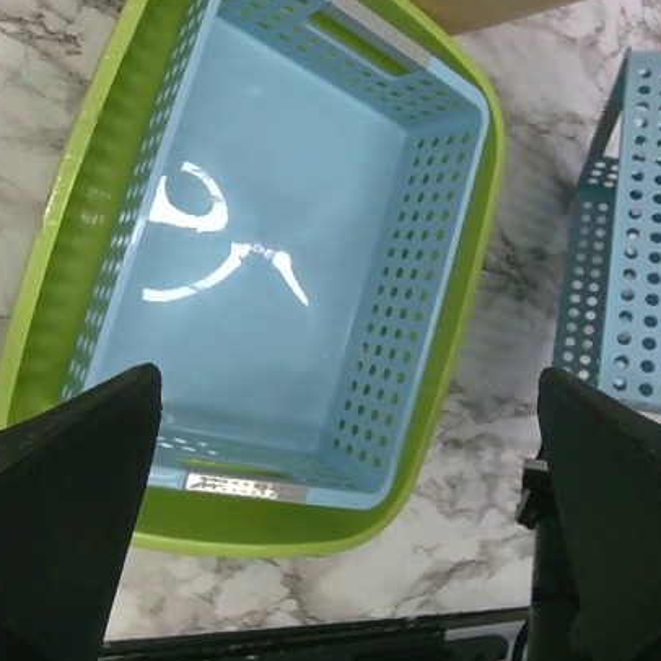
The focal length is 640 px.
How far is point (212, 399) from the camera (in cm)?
43.8
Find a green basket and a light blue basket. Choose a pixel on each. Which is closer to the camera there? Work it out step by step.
Green basket: at (181, 521), depth: about 35.9 cm
Light blue basket: at (275, 269), depth: about 46.1 cm
Depths: 35.9 < 46.1
Answer: green basket
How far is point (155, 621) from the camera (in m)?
0.426
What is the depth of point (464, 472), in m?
0.597
